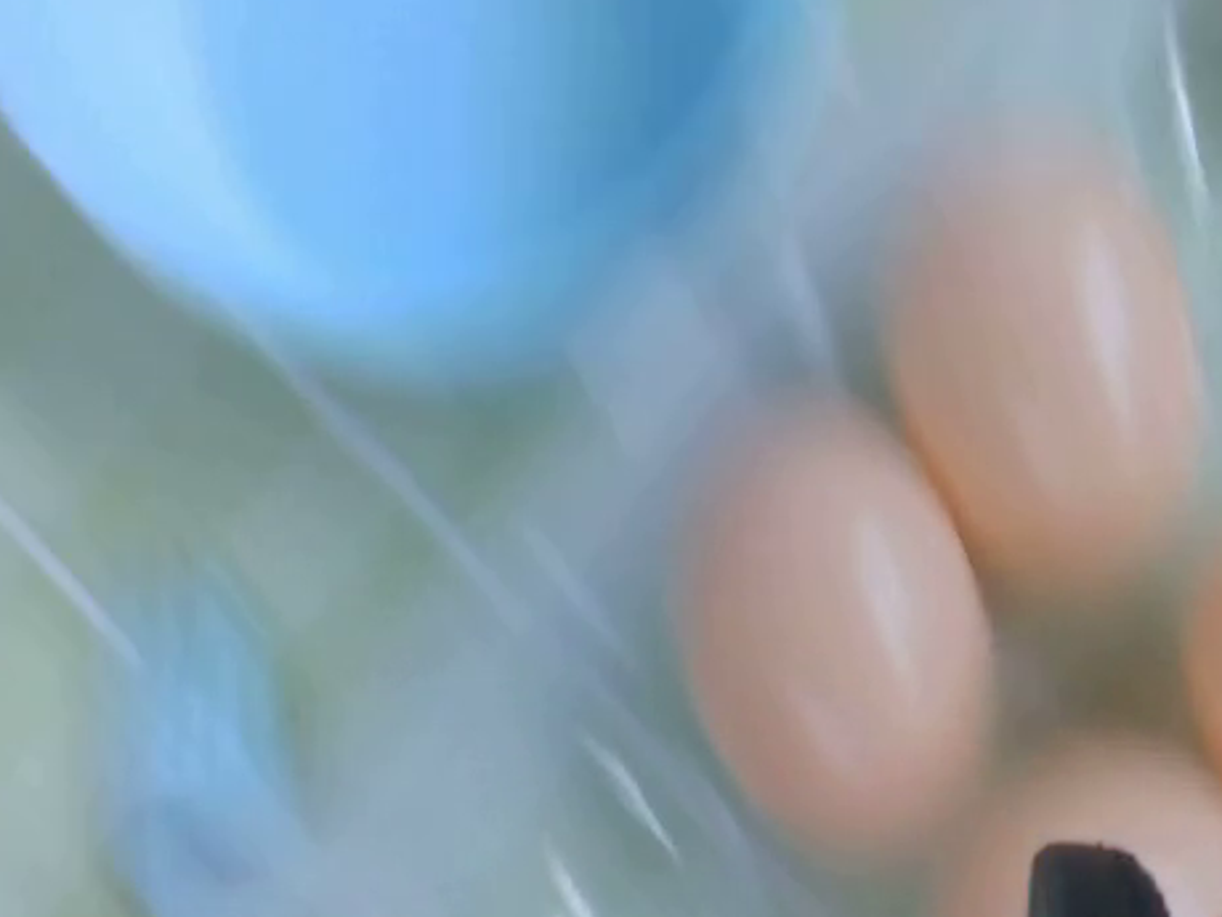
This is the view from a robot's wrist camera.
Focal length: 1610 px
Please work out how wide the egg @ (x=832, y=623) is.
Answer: About 4.5cm
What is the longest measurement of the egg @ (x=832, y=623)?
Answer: About 6.4cm
